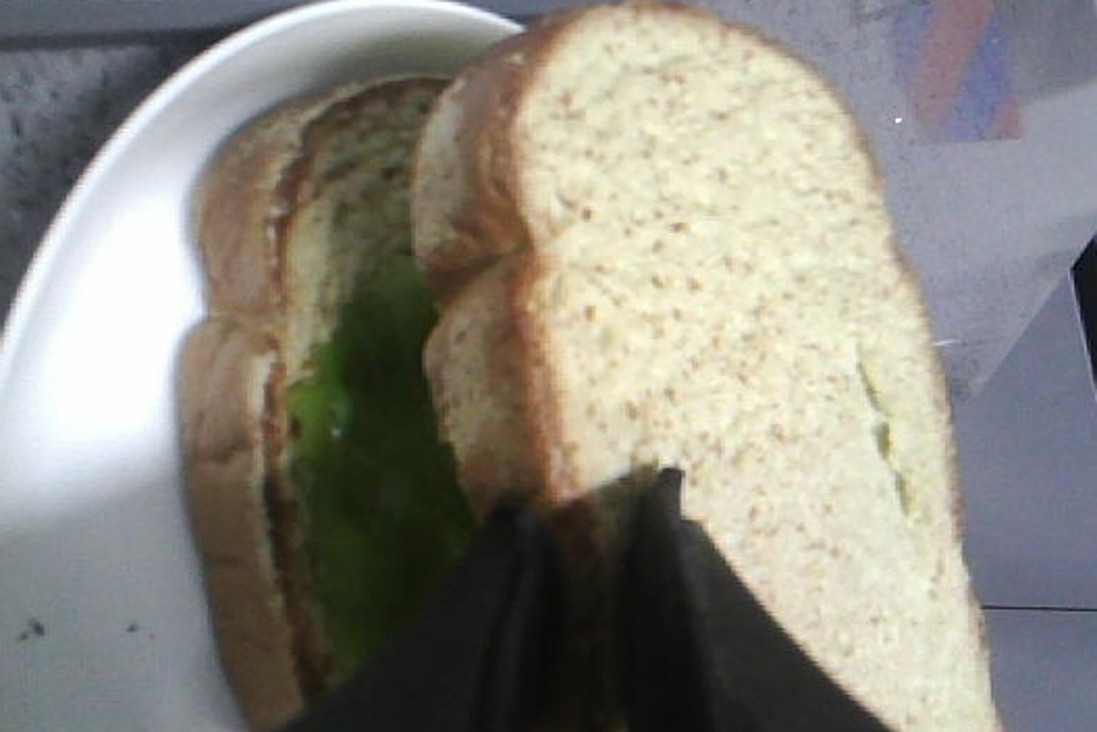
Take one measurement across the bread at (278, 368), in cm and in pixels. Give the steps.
Real size ≈ 8.4 cm
Edges: (225, 668), (328, 93)
Size in pixels = sqrt((328 - 225)^2 + (668 - 93)^2) = 584 px
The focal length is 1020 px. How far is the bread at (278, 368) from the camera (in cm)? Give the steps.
Distance = focal length * real size / size in pixels = 1020 * 8.4 / 584 = 14.7 cm
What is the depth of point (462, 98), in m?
0.13
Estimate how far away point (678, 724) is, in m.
0.09
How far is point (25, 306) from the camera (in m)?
0.11
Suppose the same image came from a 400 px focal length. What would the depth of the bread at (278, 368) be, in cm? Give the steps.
Distance = focal length * real size / size in pixels = 400 * 8.4 / 584 = 5.8 cm
